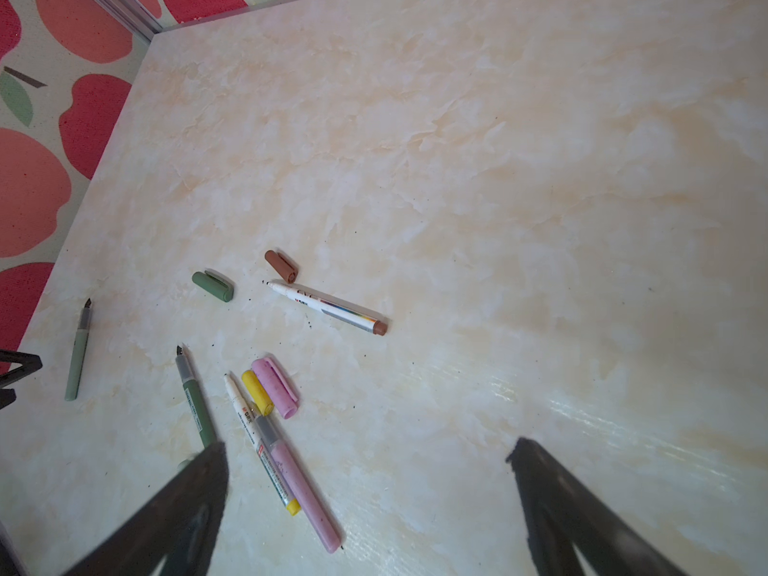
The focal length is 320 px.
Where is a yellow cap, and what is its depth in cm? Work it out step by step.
Position in the image: (261, 399)
Edges: (245, 371), (269, 413)
Apparent size = √((269 - 245)² + (413 - 371)²) = 48 px
Real size ≈ 4.2 cm
Distance = focal length × real size / apparent size = 320 × 4.2 / 48 = 28.0 cm
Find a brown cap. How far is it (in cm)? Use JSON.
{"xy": [287, 270], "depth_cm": 30.1}
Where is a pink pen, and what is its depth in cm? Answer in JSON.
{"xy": [274, 442], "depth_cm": 26.2}
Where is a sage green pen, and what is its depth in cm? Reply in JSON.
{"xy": [79, 349], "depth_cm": 41.6}
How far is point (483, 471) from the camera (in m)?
0.20
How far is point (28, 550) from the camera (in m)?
0.37
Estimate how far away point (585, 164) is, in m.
0.22
